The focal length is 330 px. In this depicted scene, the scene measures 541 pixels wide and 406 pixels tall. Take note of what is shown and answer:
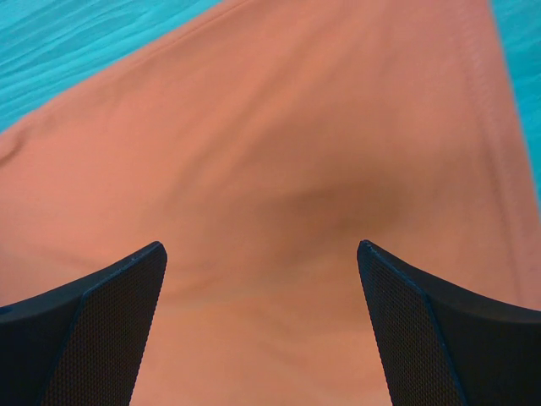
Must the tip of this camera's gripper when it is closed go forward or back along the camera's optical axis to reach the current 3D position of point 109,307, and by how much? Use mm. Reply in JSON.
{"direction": "back", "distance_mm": 51}

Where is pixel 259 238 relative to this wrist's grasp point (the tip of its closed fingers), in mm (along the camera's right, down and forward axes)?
(-2, 2, 69)

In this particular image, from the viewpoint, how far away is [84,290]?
0.297ft

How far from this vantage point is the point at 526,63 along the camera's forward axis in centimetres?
16.3

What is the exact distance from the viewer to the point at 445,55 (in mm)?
171

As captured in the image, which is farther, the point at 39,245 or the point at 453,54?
the point at 39,245

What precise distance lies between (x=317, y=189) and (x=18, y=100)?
239 mm

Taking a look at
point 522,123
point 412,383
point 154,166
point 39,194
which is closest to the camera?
point 412,383

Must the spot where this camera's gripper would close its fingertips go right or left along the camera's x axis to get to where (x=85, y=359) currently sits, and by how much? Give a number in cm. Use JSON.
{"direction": "left", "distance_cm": 4.3}

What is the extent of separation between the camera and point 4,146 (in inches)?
10.39

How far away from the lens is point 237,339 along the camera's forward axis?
0.778 feet

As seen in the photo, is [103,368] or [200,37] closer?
[103,368]

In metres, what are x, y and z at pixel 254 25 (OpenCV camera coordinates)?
(-0.011, -0.106, 0.195)

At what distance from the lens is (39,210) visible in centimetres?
26.6

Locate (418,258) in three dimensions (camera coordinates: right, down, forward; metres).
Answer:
(0.085, 0.031, 0.193)

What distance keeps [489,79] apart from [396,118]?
0.05 metres

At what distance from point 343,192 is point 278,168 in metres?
0.04

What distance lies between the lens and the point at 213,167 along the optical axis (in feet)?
0.71

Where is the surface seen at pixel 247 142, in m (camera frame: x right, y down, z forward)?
(-0.016, -0.039, 0.209)

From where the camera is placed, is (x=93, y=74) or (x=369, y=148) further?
(x=93, y=74)

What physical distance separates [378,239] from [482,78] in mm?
101

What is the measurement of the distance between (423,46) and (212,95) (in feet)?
0.41

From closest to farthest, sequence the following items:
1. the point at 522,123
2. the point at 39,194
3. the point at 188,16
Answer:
the point at 522,123 < the point at 188,16 < the point at 39,194

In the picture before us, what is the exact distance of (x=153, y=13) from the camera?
0.21 metres

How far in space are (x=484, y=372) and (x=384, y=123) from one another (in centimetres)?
14.8

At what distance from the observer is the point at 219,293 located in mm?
234

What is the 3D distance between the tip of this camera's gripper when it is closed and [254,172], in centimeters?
7.4
